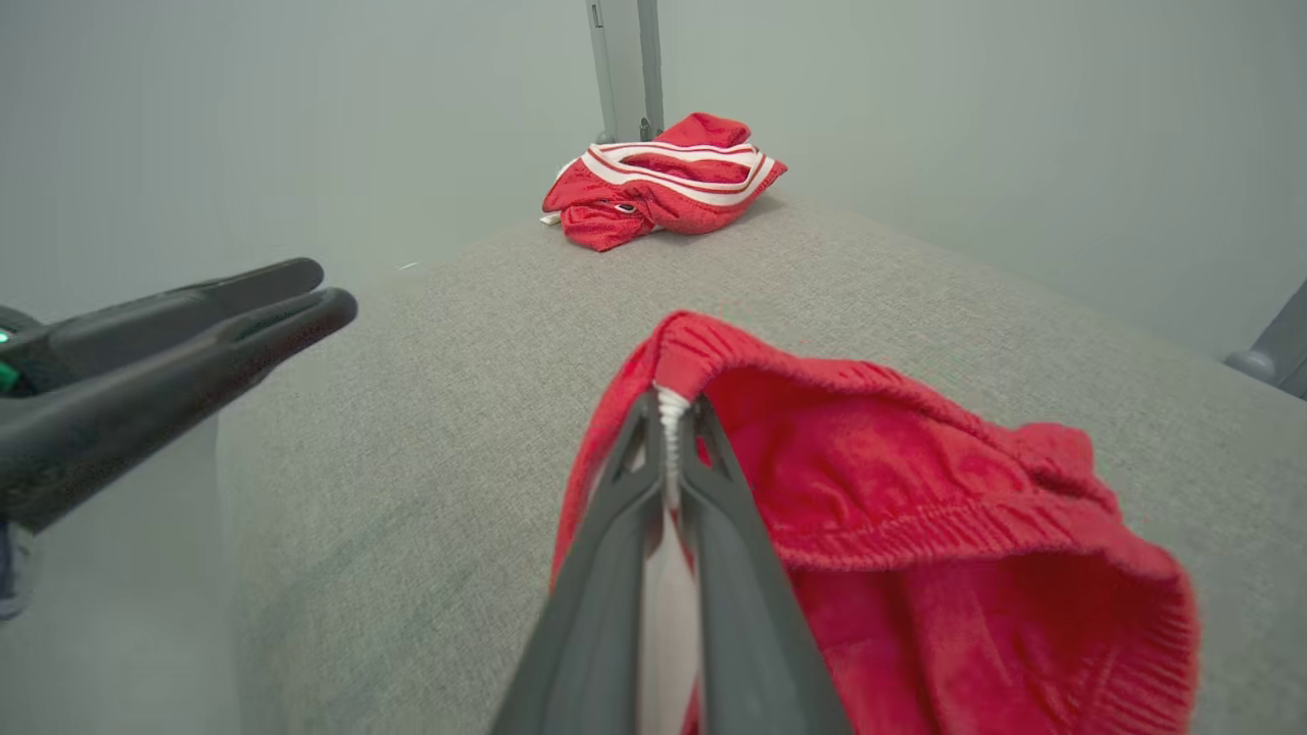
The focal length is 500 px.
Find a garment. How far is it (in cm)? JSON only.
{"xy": [678, 182], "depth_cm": 39.0}
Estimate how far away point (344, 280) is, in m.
0.881
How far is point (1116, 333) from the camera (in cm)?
28.1
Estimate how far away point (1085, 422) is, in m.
0.228
